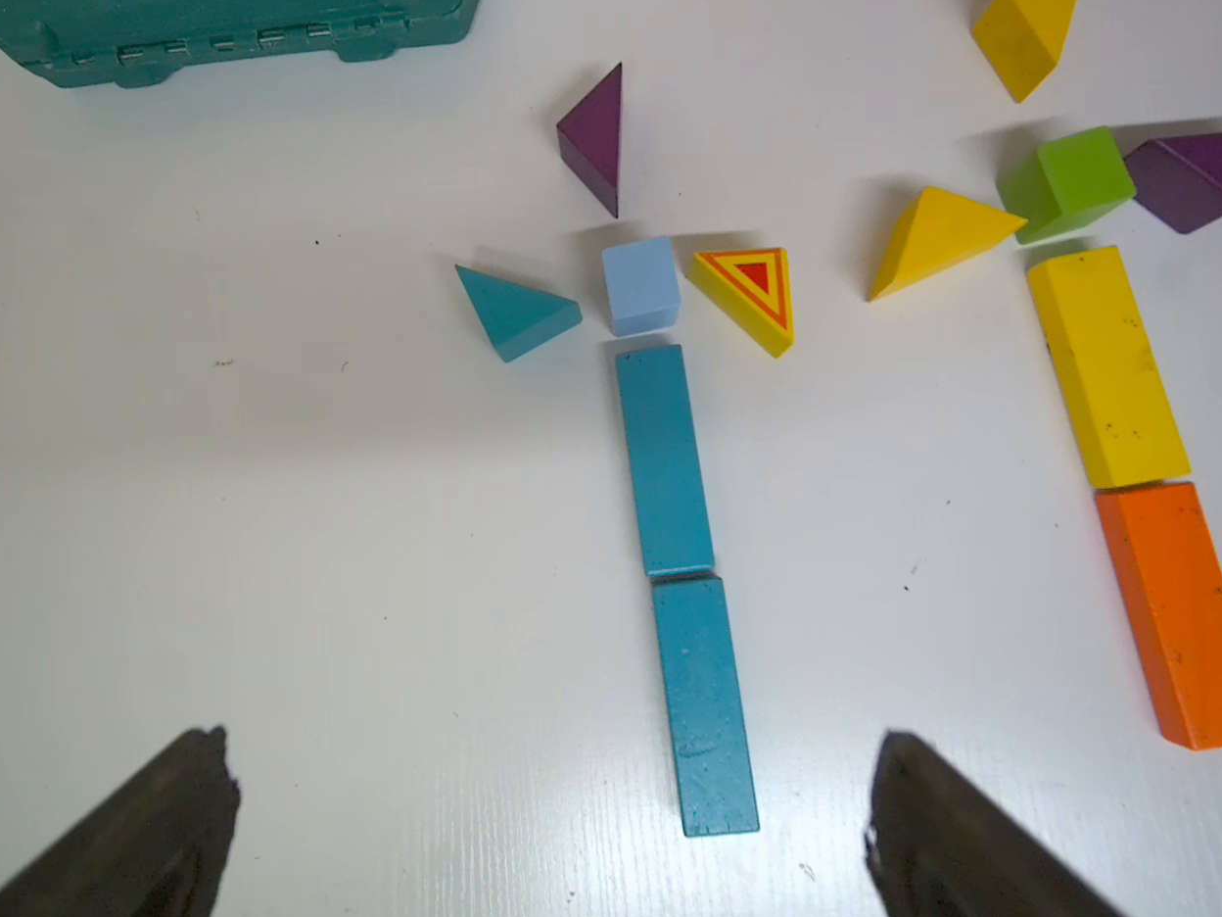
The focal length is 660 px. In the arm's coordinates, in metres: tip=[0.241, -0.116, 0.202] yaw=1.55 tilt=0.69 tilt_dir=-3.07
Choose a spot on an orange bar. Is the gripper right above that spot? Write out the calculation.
Orange bar: at (1201, 680)
Going straight down, the gripper lands at: (586, 620)
Error right in the picture ≈ 0.229 m
Error up in the picture ≈ -0.017 m
Picture right, in the arm's axes = (cos(yaw), sin(yaw)) = (cos(1.55), sin(1.55)) = (0.021, 1.000)
Picture up, in the arm's axes = (-sin(yaw), cos(yaw)) = (-1.000, 0.021)
Move = error right * picture right + error up * picture up = 0.229 * (0.021, 1.000) + (-0.017) * (-1.000, 0.021) = (0.022, 0.229) m
New position = tip + move = (0.241, -0.116) + (0.022, 0.229) = (0.263, 0.113) m
Distance to move = sqrt(0.022^2 + 0.229^2) = 0.230 m
Lined up (within 0.02 m)? 0.230 >= 0.02, so no
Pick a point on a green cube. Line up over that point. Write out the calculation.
Green cube: at (1071, 186)
Going straight down, the gripper lands at: (586, 620)
Error right in the picture ≈ 0.198 m
Error up in the picture ≈ 0.160 m
Picture right, in the arm's axes = (cos(yaw), sin(yaw)) = (cos(1.55), sin(1.55)) = (0.021, 1.000)
Picture up, in the arm's axes = (-sin(yaw), cos(yaw)) = (-1.000, 0.021)
Move = error right * picture right + error up * picture up = 0.198 * (0.021, 1.000) + 0.160 * (-1.000, 0.021) = (-0.156, 0.201) m
New position = tip + move = (0.241, -0.116) + (-0.156, 0.201) = (0.085, 0.085) m
Distance to move = sqrt((-0.156)^2 + 0.201^2) = 0.254 m
Already lined up (within 0.02 m)? 0.254 >= 0.02, so no
